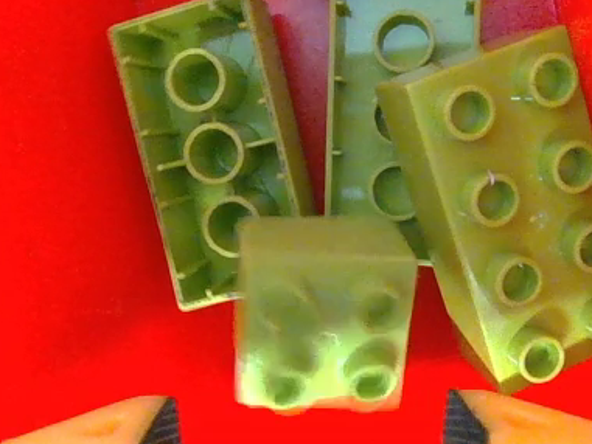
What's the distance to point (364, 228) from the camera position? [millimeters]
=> About 119 millimeters from the camera.
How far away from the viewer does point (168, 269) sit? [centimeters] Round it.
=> Around 14 centimeters.
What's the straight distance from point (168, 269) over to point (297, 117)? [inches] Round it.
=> 2 inches
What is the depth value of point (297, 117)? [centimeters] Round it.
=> That's 14 centimeters.
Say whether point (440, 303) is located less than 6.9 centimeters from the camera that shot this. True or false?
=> false
